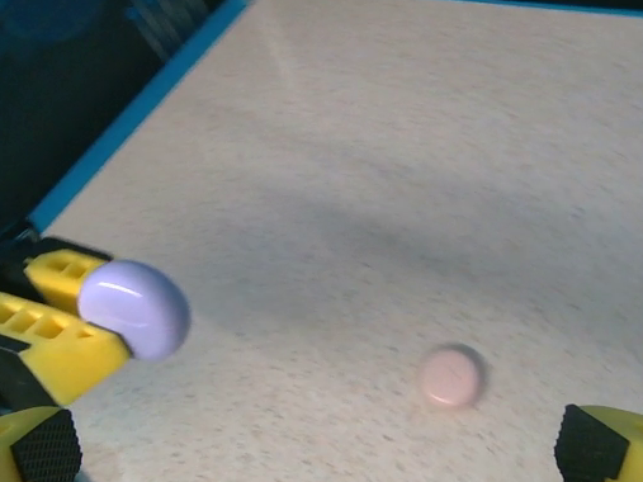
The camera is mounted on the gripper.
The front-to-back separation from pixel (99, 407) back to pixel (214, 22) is 35.4 cm.
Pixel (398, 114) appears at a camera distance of 58.1 cm.
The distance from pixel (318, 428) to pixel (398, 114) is 35.8 cm.
